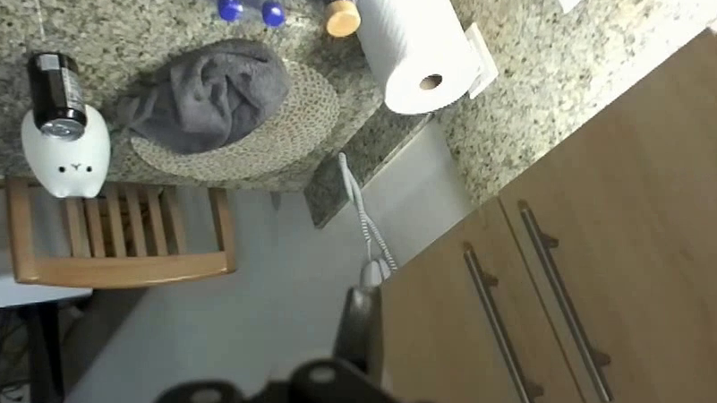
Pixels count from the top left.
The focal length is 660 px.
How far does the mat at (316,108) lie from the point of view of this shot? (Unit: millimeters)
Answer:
1332 millimeters
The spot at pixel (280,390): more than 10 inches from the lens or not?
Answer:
No
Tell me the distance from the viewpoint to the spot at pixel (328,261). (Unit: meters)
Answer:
1.546 meters
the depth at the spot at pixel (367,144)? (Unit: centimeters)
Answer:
143.4 centimeters
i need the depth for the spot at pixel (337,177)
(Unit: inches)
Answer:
58.7 inches
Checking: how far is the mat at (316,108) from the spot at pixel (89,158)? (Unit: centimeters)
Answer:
42.9 centimeters
